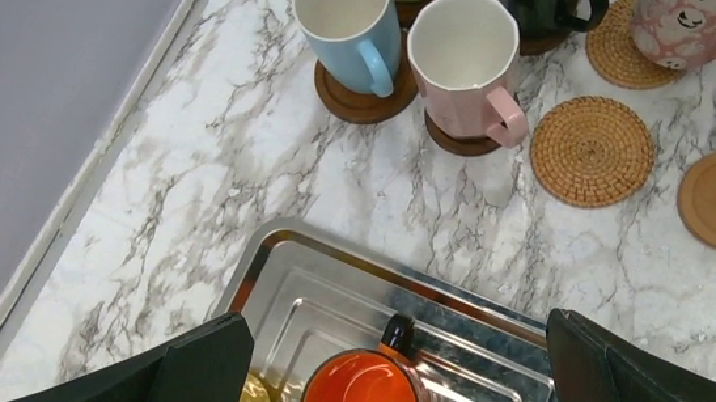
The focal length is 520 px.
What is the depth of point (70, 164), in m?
0.54
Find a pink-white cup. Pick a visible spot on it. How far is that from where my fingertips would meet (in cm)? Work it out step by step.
Where the fingertips would meet: pixel (397, 322), depth ~ 14.9 cm
Pink-white cup: pixel (462, 36), depth ~ 40.7 cm
Forward = object depth - fingertip depth = 40.7 - 14.9 = 25.8 cm
Right of the fingertips ~ 3.9 cm
Down from the fingertips ~ -19.5 cm
Distance = sqrt(forward**2 + right**2 + down**2) = sqrt(25.8**2 + 3.9**2 + (-19.5)**2) = 32.6 cm
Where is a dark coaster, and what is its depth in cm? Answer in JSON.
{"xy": [358, 108], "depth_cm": 50.1}
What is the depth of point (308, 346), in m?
0.47
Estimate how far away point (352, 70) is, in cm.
44.0
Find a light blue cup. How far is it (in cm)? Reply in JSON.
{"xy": [343, 5], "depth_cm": 45.2}
